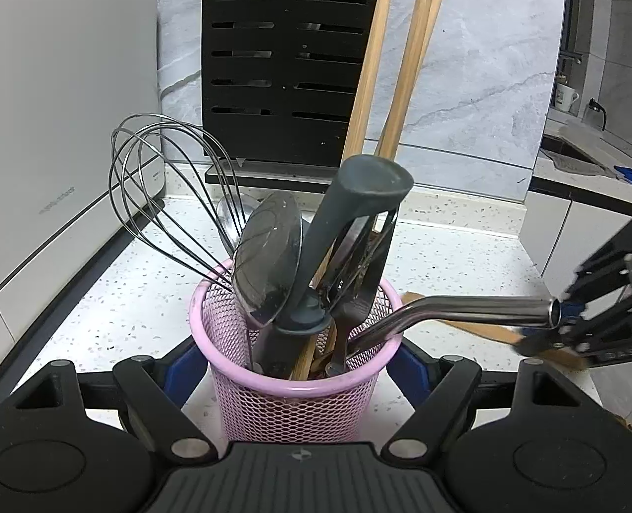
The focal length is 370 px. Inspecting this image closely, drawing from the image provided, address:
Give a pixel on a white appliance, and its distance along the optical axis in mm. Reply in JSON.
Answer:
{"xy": [2, 145], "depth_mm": 142}

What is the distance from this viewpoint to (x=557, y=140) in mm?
923

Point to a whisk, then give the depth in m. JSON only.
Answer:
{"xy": [165, 190], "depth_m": 0.382}

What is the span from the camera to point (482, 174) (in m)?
0.354

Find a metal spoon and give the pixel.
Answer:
(269, 264)

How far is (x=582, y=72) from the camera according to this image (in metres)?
1.010

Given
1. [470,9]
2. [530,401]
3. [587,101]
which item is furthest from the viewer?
[587,101]

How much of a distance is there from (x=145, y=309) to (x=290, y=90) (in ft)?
0.690

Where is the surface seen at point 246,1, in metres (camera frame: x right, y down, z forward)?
(-0.054, -0.208, 0.245)

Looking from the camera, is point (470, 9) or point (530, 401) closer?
point (530, 401)

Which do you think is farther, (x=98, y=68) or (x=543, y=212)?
(x=543, y=212)

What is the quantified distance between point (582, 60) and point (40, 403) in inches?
64.92

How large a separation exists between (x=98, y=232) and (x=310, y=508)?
0.287 m

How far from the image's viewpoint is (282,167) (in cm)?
35.5

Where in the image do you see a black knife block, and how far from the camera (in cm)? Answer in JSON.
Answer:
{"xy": [289, 56], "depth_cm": 27.3}

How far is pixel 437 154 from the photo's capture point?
351mm

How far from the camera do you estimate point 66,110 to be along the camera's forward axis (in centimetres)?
19.3

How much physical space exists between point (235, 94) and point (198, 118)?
2.68 inches

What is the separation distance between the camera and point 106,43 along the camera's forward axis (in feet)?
0.701

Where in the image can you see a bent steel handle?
(472, 311)

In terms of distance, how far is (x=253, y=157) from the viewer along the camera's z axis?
0.331 m

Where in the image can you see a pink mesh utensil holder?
(299,393)

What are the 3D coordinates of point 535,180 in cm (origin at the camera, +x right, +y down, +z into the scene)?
(52.8, -18.0, 75.8)
